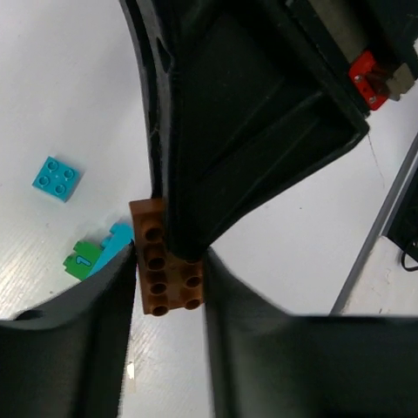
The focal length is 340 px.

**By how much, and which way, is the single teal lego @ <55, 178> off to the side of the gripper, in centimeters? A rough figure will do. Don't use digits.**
Left: eleven centimetres.

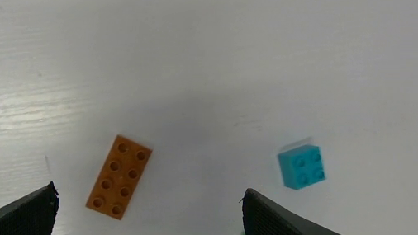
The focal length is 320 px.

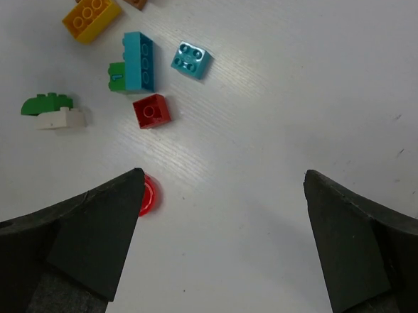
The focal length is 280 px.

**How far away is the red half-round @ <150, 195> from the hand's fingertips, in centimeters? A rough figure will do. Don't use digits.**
Twenty-one centimetres.

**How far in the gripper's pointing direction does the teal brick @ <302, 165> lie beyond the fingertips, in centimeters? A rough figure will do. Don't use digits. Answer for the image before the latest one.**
Nine centimetres.

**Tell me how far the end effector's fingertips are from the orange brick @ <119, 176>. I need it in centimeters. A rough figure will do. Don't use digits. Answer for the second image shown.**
Twelve centimetres.

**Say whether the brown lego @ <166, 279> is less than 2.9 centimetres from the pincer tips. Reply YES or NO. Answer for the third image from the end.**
YES.

